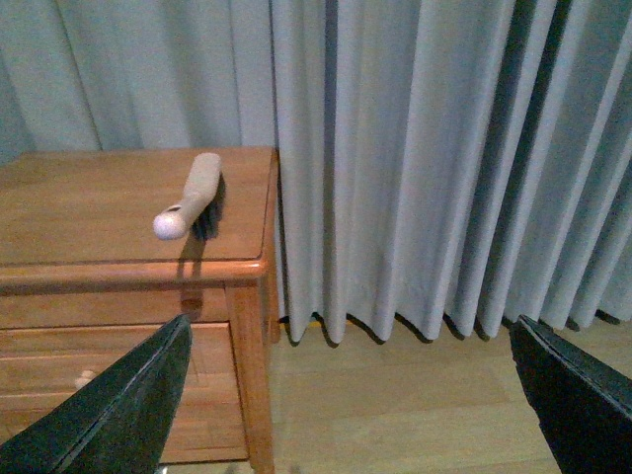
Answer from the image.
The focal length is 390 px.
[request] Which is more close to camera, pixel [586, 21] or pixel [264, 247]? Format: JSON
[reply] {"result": "pixel [264, 247]"}
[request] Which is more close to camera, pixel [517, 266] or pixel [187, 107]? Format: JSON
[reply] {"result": "pixel [187, 107]"}
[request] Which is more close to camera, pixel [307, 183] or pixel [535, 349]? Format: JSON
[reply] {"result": "pixel [535, 349]"}
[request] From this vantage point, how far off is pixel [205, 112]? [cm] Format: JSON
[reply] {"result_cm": 73.0}
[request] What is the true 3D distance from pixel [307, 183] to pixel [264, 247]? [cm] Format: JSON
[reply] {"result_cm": 34.4}
